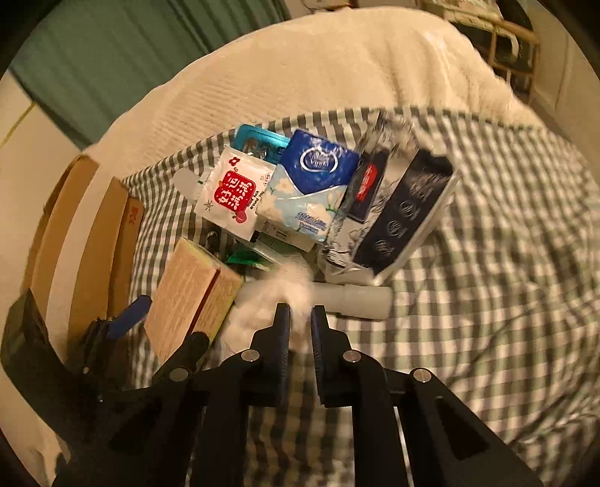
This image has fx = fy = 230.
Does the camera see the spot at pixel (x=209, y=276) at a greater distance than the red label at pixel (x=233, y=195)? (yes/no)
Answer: No.
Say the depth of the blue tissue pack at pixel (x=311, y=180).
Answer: About 15.2 cm.
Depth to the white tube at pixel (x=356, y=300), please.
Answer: About 16.0 cm.
